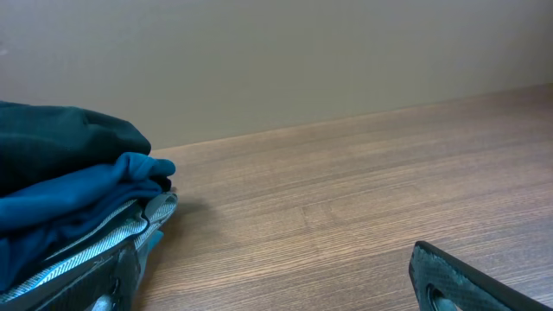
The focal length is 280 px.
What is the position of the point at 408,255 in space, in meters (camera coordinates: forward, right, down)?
(0.301, 0.142, 0.107)

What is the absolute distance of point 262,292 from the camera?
28.1 centimetres

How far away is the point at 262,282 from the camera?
0.291 metres

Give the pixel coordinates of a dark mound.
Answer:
(60, 139)

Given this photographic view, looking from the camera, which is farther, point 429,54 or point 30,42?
point 429,54

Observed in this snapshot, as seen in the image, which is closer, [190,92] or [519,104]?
[190,92]

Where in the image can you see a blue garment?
(79, 194)

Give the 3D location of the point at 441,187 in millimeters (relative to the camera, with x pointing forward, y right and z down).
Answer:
(397, 233, 43)

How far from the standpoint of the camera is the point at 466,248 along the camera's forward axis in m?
0.301

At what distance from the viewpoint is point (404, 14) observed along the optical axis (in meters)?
0.564

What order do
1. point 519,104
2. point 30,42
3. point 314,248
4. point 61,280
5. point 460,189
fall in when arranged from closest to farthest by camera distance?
point 61,280 < point 314,248 < point 460,189 < point 30,42 < point 519,104

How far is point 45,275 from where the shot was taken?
0.230m

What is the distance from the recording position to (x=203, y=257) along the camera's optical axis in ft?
1.079

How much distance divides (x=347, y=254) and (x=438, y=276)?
245mm

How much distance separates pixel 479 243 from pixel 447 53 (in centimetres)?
47.9

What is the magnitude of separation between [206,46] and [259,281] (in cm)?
43.0

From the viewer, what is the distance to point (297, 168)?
1.579 feet

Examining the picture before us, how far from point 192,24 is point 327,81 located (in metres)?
0.290

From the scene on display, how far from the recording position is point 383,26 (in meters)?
0.569
